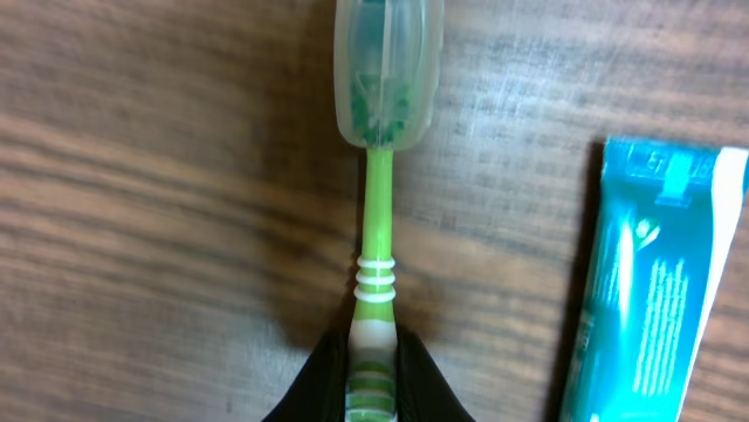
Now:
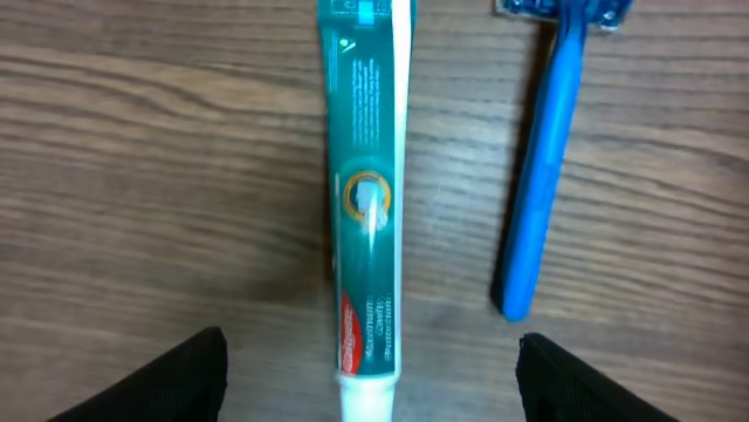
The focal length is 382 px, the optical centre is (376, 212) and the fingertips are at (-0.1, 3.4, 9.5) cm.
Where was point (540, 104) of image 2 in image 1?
out of view
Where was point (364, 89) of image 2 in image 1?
[663, 313]
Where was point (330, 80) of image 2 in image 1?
[609, 284]
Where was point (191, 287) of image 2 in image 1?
out of view
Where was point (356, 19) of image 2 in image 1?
[659, 188]
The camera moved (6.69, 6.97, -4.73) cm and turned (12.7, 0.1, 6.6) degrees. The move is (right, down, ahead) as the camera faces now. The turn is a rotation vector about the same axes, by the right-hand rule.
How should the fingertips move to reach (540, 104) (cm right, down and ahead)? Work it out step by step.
In image 1: out of view, so can't triangulate
Depth: about 12.1 cm
Right of the camera = (x - centre x) * depth / focal length = (540 - 376) * 12.1 / 382 = 5.2 cm
Down from the camera = (y - centre y) * depth / focal length = (104 - 212) * 12.1 / 382 = -3.4 cm
Offset = (right, down, depth) - fingertips = (5.2, -3.4, 12.1) - (-0.1, 3.4, 9.5) = (5.3, -6.8, 2.6) cm
Between the fingers? no
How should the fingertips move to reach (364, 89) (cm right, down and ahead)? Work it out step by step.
In image 1: (663, 313)
Lens distortion: small
With the camera's turn undone = (663, 313) rotated by (-12.7, -0.1, -6.6) degrees = (700, 373)
Parallax in x = 700 - 364 = 336 px
Pixels from centre = 700 - 376 = 324 px
Depth = (focal length * move right - pixels from centre * move ahead) / parallax = (382 * 6.69 - 324 * (-4.73)) / 336 = (2555.58 - (-1532.52)) / 336 = 4088.1 / 336 = 12.2 cm
Right of the camera = (x - centre x) * depth / focal length = (364 - 376) * 12.2 / 382 = -0.4 cm
Down from the camera = (y - centre y) * depth / focal length = (89 - 212) * 12.2 / 382 = -3.9 cm
Offset = (right, down, depth) - fingertips = (-0.4, -3.9, 12.2) - (-0.1, 3.4, 9.5) = (-0.3, -7.3, 2.7) cm
Between the fingers? no
